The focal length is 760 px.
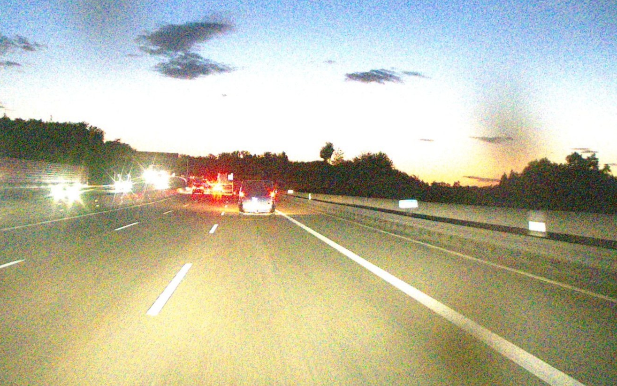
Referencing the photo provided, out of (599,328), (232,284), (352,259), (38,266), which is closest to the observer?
(599,328)

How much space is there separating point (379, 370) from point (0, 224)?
2479 cm

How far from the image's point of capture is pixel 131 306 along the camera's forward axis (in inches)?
386

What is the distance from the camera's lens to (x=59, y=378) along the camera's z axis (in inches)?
239

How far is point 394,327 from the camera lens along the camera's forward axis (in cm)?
881

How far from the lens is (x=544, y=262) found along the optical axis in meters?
16.5

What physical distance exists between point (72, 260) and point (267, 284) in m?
5.20

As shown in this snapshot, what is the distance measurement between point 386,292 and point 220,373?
582cm

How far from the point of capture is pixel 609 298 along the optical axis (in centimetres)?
1167

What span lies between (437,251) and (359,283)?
7525 mm

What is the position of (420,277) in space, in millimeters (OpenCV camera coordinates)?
(2029, 1471, 13925)

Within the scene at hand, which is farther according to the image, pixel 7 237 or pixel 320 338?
pixel 7 237

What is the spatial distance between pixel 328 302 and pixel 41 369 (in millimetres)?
4955

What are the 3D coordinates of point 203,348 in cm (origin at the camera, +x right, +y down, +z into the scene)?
(-103, 145, 736)

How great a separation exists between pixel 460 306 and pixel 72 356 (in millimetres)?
5621

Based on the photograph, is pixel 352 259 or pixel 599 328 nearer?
pixel 599 328

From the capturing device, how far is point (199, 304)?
10228 millimetres

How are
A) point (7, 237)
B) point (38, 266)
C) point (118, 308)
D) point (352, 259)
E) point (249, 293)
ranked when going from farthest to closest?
point (7, 237) > point (352, 259) > point (38, 266) > point (249, 293) > point (118, 308)

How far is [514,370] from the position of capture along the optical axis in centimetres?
680

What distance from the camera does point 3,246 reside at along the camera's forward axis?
1862cm

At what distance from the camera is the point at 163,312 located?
9.32 metres

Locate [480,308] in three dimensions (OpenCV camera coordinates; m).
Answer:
(2.32, 1.49, 10.40)

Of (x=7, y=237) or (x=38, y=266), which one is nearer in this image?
(x=38, y=266)
